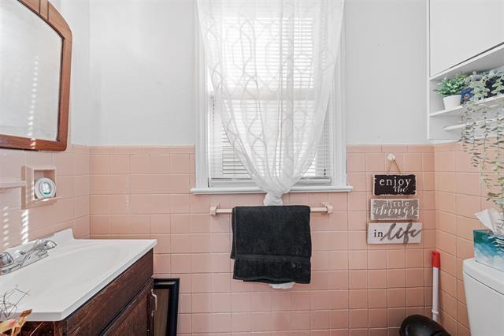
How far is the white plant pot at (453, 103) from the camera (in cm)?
116.5
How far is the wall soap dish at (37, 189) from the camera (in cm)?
101.3
